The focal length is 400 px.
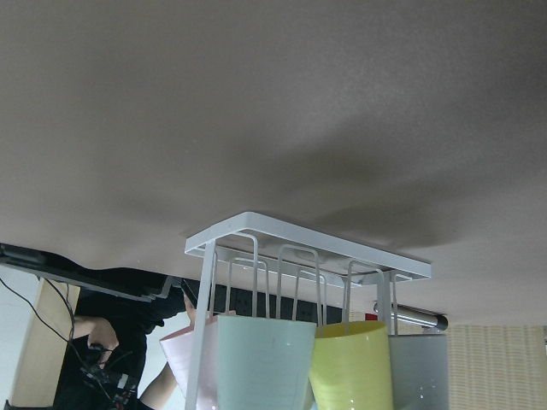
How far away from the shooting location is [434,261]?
1.315 feet

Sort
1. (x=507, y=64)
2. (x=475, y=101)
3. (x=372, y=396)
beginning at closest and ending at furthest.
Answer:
(x=507, y=64) < (x=475, y=101) < (x=372, y=396)

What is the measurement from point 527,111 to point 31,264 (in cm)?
62.3

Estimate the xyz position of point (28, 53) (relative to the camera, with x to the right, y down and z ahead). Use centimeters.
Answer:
(-9.7, -6.1, 15.6)

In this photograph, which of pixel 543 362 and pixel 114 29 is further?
pixel 543 362

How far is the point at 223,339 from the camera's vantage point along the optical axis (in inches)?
11.12

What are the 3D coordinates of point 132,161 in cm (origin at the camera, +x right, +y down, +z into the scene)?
(-8.6, -2.8, 24.3)

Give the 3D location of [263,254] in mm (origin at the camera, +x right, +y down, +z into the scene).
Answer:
(-11, 53, 441)

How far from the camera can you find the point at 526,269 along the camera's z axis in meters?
0.395

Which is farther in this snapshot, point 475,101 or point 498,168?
point 498,168

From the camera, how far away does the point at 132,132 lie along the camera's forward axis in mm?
208

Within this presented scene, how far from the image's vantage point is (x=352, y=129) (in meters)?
0.185

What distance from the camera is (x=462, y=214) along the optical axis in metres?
0.272

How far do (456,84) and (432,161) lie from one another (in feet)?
0.206

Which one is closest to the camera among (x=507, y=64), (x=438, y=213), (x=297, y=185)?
(x=507, y=64)

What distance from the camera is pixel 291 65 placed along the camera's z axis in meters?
0.148

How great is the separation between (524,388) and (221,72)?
1507mm

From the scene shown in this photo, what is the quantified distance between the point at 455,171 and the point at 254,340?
16.5cm

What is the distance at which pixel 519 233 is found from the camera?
0.972 feet

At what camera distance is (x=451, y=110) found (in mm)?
165

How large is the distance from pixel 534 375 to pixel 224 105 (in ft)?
4.846

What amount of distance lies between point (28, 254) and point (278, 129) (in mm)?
510

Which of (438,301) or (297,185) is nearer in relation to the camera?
(297,185)
